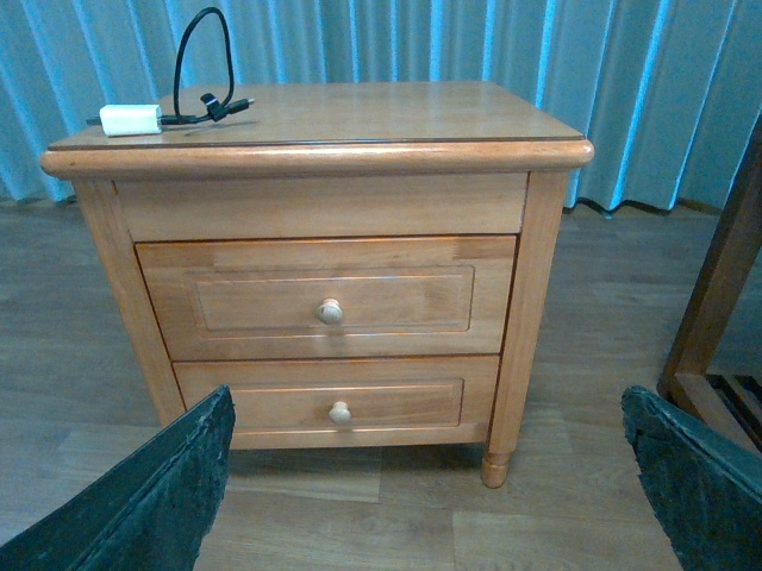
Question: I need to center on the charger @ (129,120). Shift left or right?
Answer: Left.

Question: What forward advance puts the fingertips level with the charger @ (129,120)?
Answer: Approx. 14.0 inches.

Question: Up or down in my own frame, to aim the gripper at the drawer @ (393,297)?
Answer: Down.

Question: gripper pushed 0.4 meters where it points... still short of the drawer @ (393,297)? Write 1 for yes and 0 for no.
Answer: 0

